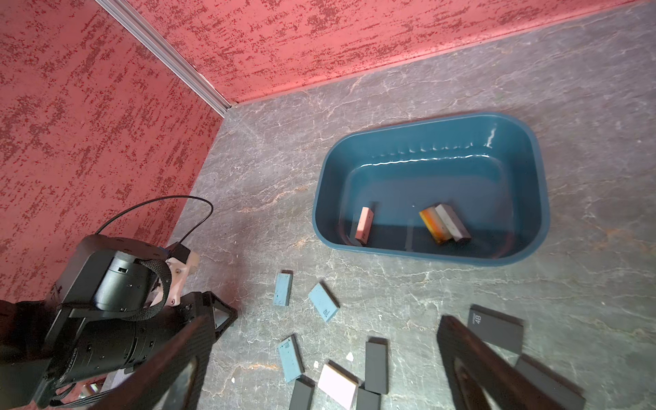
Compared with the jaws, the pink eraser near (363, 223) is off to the right.
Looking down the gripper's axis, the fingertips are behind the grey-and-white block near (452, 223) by 16.7 centimetres.
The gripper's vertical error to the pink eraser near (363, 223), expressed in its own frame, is 8.1 centimetres down.
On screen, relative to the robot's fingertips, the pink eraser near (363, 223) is higher.
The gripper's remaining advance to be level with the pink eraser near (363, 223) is 21.0 centimetres.
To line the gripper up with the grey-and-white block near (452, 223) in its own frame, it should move 14.8 centimetres to the right and 5.4 centimetres down.
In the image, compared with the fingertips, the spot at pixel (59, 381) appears lower.
